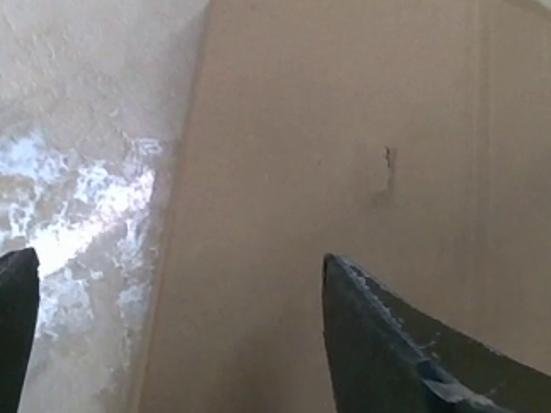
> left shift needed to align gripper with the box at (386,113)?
No.
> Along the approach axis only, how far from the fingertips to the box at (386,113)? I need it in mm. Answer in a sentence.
The axial distance from the jaws to the box at (386,113) is 70 mm.
